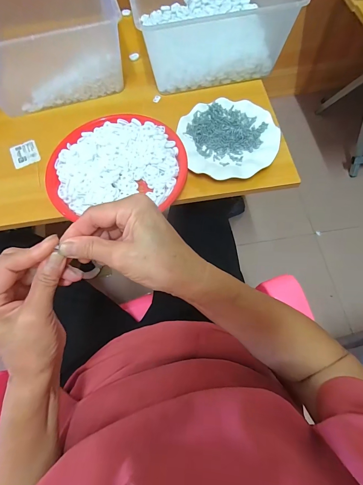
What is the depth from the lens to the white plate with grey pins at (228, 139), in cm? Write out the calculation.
Opposite edges: (176, 133), (281, 133)
Real size across the line of sight ≈ 19.3 cm
Size in pixels = 281 − 176 = 105 px
Focal length ≈ 280 px
Depth = focal length × real size / size in pixels = 280 × 19.3 / 105 = 51.5 cm
